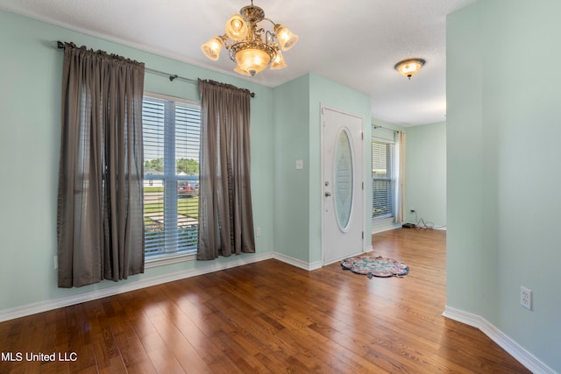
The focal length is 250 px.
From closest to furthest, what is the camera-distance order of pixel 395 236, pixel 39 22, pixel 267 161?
1. pixel 39 22
2. pixel 267 161
3. pixel 395 236

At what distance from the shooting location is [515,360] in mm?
1627

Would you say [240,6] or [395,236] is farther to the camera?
[395,236]

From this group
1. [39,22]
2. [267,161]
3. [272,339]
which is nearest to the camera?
[272,339]

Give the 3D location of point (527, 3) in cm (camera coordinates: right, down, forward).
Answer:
(159, -119, 164)

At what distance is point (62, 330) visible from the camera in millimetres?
2023

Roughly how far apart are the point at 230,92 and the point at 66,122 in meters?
1.81

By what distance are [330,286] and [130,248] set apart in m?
2.19

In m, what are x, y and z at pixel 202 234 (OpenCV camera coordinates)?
(-0.97, 0.59, 3.17)

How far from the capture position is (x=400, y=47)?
9.14ft

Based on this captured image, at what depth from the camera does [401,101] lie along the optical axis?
4699 millimetres

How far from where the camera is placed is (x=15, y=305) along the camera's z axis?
2.20 meters

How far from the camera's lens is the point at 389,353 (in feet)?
5.64

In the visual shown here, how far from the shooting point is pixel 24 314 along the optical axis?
7.29ft

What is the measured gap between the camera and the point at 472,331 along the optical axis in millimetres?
1960

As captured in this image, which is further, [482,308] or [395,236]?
[395,236]

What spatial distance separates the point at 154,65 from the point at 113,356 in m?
2.84

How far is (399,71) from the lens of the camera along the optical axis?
3.32 meters

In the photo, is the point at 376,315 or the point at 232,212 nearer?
the point at 376,315

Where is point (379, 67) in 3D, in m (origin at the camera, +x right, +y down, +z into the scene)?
(1.28, -1.54, 3.27)

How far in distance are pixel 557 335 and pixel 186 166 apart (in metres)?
3.39

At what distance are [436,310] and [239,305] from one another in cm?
181

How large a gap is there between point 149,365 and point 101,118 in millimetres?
2181
